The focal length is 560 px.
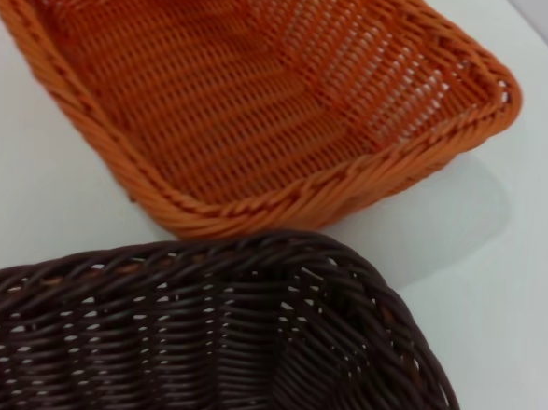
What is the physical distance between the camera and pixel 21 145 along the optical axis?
0.333 meters

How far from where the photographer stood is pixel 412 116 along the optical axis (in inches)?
12.91

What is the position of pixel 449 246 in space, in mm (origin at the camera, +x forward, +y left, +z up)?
(332, -103, -24)

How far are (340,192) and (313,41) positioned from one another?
0.178 metres

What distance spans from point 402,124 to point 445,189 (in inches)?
2.20

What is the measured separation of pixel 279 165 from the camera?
333 millimetres

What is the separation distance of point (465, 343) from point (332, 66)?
0.187 meters

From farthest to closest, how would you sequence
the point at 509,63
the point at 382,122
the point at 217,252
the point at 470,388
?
the point at 509,63
the point at 382,122
the point at 470,388
the point at 217,252

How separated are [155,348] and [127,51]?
231 millimetres

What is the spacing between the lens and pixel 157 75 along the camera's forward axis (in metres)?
0.364

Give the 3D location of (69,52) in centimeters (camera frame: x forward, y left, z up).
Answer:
(36.6, 13.1, 9.8)

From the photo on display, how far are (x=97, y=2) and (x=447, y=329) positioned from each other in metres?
0.311

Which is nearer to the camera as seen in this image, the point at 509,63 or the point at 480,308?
the point at 480,308

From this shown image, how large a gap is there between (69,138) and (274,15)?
0.163 metres

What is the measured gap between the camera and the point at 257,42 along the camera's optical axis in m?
0.401

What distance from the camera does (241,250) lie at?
198 millimetres

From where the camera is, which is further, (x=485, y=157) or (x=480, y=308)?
(x=485, y=157)

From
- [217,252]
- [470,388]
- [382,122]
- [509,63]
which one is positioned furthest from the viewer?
[509,63]

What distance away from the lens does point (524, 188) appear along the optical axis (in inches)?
14.52

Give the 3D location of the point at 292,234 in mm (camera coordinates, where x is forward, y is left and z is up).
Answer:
(204, -7, -11)

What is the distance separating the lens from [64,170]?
0.326m

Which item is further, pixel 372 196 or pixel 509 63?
pixel 509 63

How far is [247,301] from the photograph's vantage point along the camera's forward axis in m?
0.209
